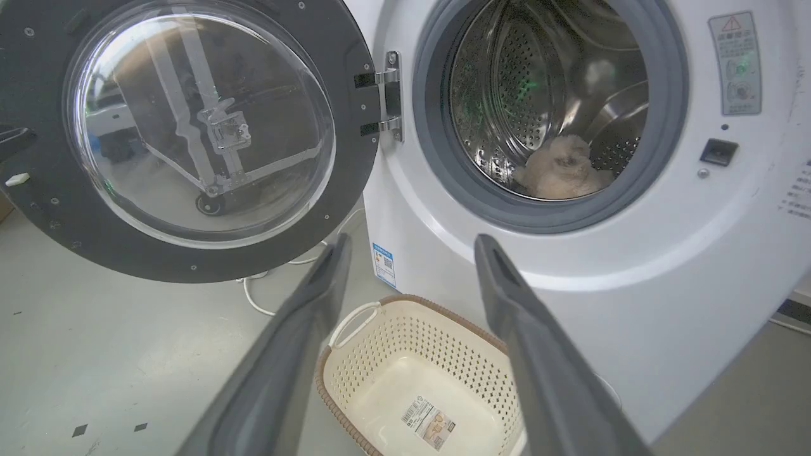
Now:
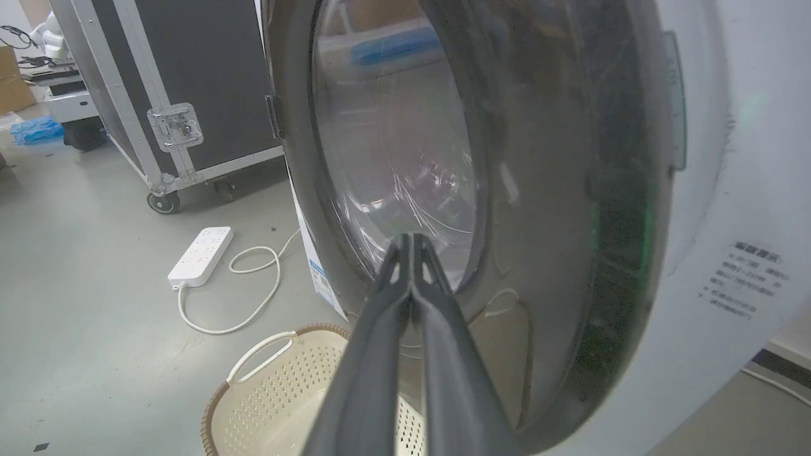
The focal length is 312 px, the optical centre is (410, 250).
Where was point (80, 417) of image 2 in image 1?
[174, 398]
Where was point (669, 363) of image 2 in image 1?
[753, 271]
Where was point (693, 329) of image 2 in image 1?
[774, 237]
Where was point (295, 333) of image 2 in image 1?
[379, 303]
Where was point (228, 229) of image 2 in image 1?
hidden
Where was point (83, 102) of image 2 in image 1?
[116, 115]
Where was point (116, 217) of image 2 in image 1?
hidden
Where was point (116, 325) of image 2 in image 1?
[189, 316]
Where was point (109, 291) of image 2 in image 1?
[176, 287]
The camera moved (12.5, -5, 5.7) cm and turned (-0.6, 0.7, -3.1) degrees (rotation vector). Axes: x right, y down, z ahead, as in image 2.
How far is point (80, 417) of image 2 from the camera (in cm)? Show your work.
In image 1: (174, 398)
Lens distortion: too large to triangulate
Estimated depth: about 53.6 cm
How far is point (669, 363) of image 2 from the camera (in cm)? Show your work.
In image 1: (753, 271)
Lens distortion: too large to triangulate
Estimated depth: about 22.7 cm
